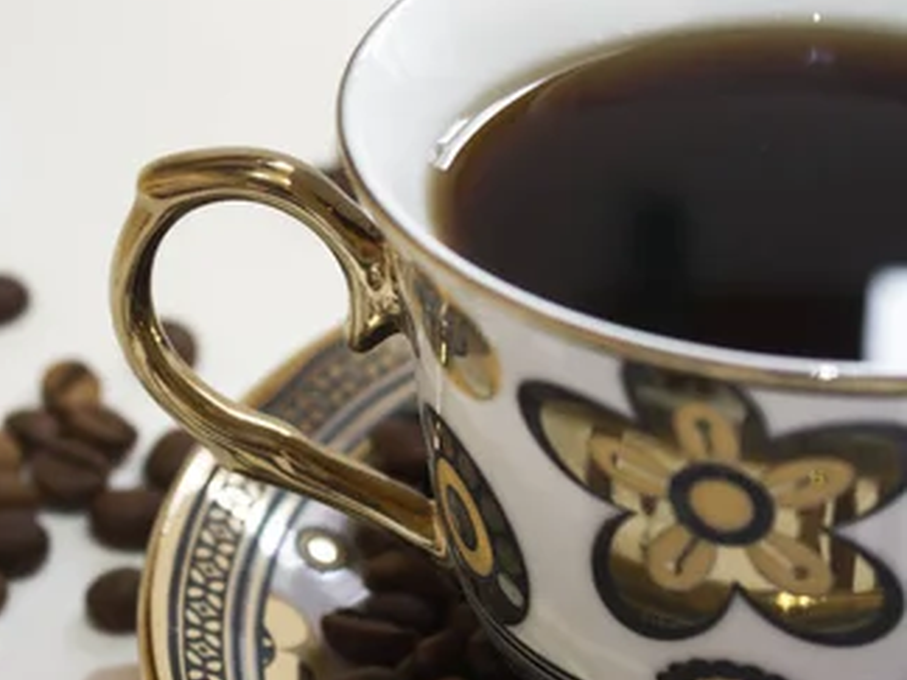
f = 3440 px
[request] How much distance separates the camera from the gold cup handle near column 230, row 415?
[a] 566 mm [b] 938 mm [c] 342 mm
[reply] [c] 342 mm
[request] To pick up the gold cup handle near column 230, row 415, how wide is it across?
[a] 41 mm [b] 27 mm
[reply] [b] 27 mm
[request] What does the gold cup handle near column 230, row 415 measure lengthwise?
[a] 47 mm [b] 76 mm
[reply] [a] 47 mm
